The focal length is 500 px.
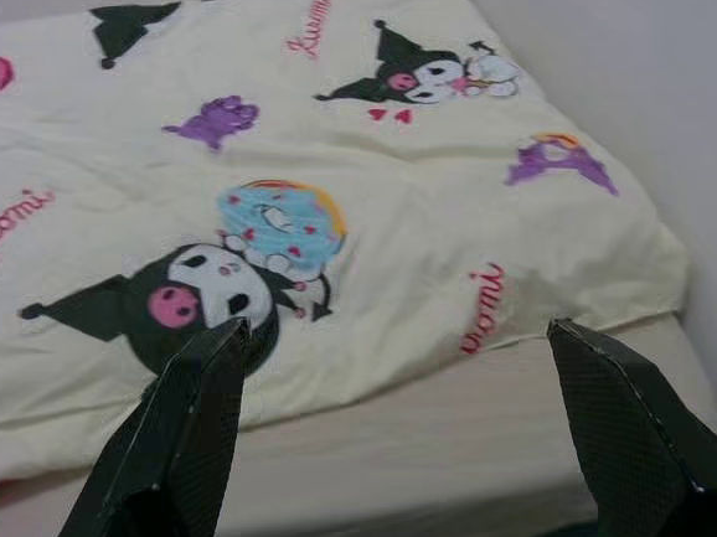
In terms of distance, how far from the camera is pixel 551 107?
0.66 metres

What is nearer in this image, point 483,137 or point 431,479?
point 431,479

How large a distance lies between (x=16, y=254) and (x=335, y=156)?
0.34m

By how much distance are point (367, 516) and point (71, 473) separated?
23.7 centimetres

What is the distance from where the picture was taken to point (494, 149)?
1.968ft

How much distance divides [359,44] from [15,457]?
64.1 centimetres

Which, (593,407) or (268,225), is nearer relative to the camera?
(593,407)

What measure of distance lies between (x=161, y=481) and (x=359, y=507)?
0.38 m

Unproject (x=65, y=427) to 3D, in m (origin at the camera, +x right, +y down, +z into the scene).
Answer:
(-0.230, 0.125, 0.395)

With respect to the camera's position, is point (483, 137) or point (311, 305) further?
point (483, 137)

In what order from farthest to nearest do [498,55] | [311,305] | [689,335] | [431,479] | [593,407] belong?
1. [498,55]
2. [689,335]
3. [311,305]
4. [431,479]
5. [593,407]

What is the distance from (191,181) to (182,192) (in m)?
0.02

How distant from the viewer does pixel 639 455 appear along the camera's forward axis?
76mm

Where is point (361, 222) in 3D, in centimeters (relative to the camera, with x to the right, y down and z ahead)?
(0.4, -4.7, 52.8)

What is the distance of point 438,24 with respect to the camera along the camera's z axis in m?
0.77

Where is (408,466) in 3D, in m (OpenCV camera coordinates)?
(0.043, 0.168, 0.425)

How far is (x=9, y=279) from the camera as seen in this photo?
45.2 centimetres

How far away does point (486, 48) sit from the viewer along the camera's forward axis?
0.72 m

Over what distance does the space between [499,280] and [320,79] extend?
37.7 centimetres

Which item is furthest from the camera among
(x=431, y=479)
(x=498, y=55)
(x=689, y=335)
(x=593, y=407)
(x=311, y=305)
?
(x=498, y=55)

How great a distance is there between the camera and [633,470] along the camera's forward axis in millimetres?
78

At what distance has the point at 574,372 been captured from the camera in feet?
0.33

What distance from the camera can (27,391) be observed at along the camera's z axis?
1.298ft
